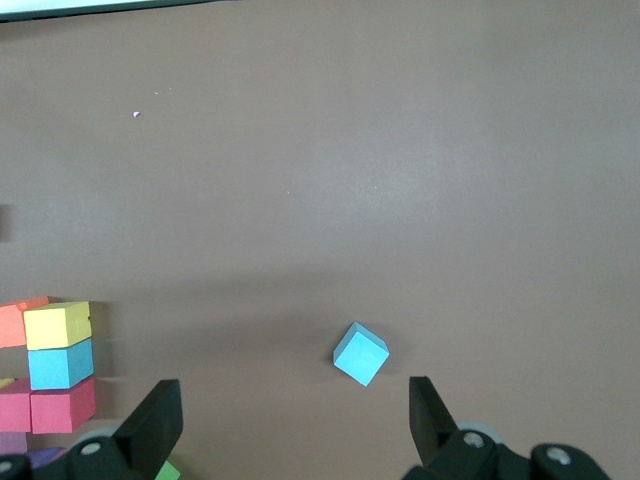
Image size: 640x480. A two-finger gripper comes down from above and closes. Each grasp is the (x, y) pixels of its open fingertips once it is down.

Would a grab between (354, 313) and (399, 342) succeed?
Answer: No

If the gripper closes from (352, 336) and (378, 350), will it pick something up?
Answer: No

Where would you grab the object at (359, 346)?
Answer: [[336, 335], [385, 364]]

